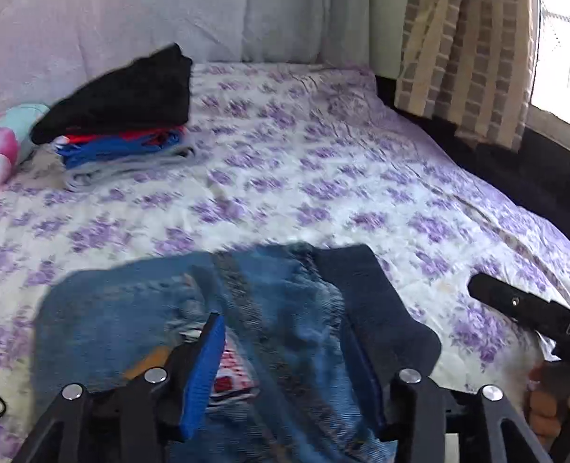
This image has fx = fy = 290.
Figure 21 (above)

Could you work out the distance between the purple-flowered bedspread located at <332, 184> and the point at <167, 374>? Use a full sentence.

The 3D distance between the purple-flowered bedspread located at <332, 184> and the point at <167, 374> comes to 15.4 inches.

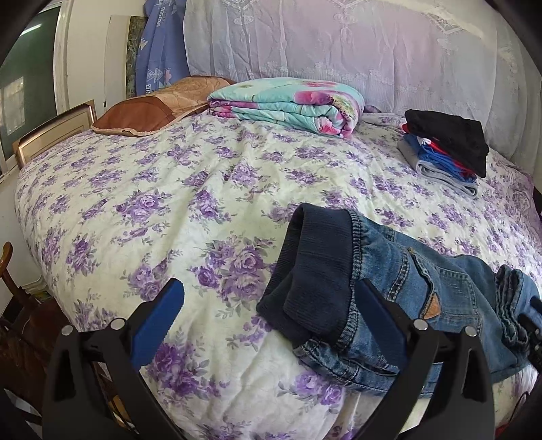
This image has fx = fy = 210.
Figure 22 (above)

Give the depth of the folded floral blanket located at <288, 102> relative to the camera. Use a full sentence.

Looking through the camera, the folded floral blanket located at <288, 102> is about 19.1 inches away.

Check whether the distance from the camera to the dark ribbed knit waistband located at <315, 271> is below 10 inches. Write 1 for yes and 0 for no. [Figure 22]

1

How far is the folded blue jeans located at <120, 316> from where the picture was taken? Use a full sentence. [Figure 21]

The folded blue jeans located at <120, 316> sit 4.9 inches from the camera.

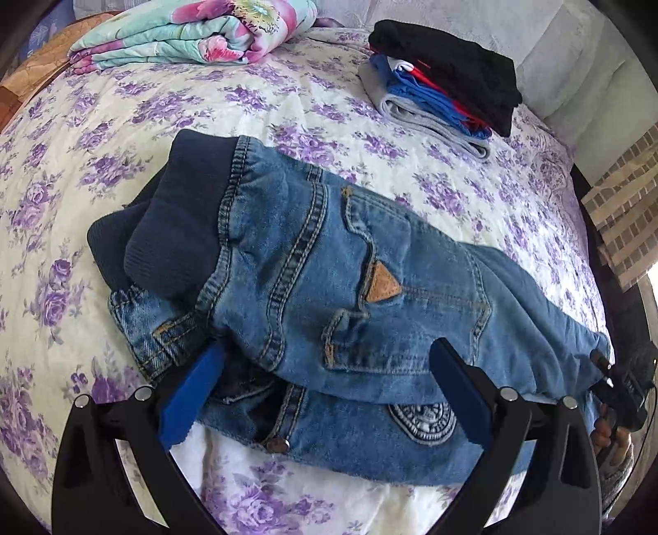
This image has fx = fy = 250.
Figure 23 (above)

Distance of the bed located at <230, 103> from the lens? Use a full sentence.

Relative to the camera, the bed located at <230, 103> sits at a depth of 7.6 inches.

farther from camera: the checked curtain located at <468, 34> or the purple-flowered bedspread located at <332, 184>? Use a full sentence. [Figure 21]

Of the checked curtain located at <468, 34> and the purple-flowered bedspread located at <332, 184>, the more remote from the camera is the checked curtain.

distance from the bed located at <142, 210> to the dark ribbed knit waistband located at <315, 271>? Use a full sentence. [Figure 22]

The distance from the bed located at <142, 210> to the dark ribbed knit waistband located at <315, 271> is 7.8 inches.

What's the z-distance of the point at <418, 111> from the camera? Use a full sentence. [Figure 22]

From where the picture was taken, the point at <418, 111> is about 15.5 inches away.

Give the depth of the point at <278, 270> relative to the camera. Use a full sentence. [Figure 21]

Measured from the camera, the point at <278, 270> is 6.4 inches away.

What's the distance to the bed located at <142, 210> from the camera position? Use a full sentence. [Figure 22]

The z-distance from the camera to the bed located at <142, 210> is 8.2 inches.

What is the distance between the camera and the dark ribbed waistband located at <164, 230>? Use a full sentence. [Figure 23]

The z-distance from the camera to the dark ribbed waistband located at <164, 230> is 3.5 inches.

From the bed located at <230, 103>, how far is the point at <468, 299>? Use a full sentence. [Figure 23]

The straight-line distance between the bed located at <230, 103> and the point at <468, 299> is 10.6 inches.

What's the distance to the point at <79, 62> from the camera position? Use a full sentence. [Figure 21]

The depth of the point at <79, 62> is 21.7 inches.

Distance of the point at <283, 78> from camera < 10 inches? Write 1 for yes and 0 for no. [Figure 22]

0

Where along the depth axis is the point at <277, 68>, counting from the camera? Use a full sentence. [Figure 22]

From where the picture was taken, the point at <277, 68> is about 29.1 inches away.

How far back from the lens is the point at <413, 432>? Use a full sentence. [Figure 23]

In camera coordinates, the point at <413, 432> has a depth of 4.0 inches.

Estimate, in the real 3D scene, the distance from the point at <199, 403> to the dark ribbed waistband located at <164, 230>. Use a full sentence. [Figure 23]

A straight line from the point at <199, 403> to the dark ribbed waistband located at <164, 230> would be 2.8 inches long.

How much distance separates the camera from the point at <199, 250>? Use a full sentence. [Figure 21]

The point at <199, 250> appears at a camera distance of 10.8 inches.

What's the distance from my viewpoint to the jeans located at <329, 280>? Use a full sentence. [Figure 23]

The distance between the lens and the jeans located at <329, 280> is 4.8 inches.

